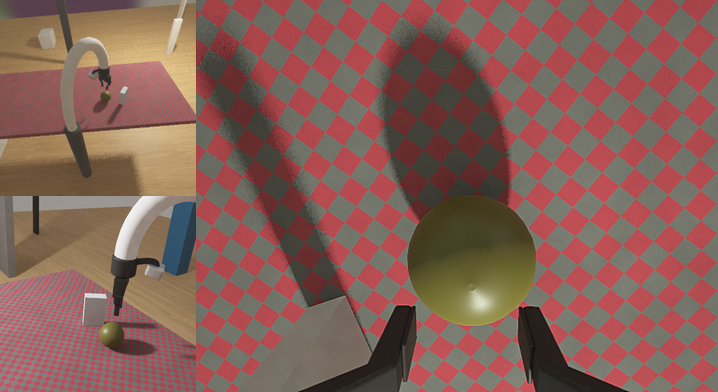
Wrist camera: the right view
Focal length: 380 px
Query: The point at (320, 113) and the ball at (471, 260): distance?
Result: Approximately 12.6 cm.
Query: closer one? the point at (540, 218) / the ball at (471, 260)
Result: The ball at (471, 260).
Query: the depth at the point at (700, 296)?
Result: Approximately 23.3 cm.
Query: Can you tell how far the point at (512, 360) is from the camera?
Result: Approximately 24.7 cm.
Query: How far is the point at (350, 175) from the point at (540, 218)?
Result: Approximately 11.7 cm.
